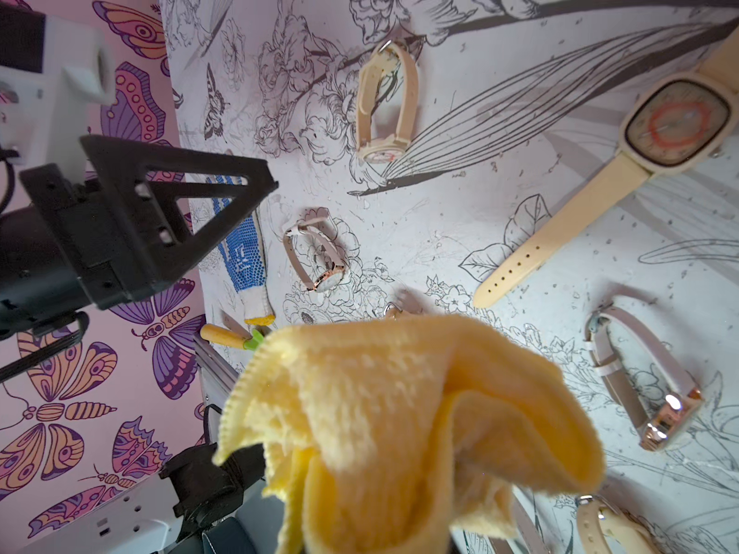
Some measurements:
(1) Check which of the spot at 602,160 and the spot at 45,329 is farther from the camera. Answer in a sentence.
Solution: Comparing the spot at 602,160 with the spot at 45,329, the object at greater depth is the spot at 45,329.
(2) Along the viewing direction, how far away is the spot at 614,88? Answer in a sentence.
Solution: The image puts the spot at 614,88 at a depth of 14.1 centimetres.
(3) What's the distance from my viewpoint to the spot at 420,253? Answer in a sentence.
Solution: From the viewpoint of this photo, the spot at 420,253 is 23.8 centimetres away.
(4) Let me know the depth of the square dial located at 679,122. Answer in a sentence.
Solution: The depth at the square dial located at 679,122 is 12.5 centimetres.
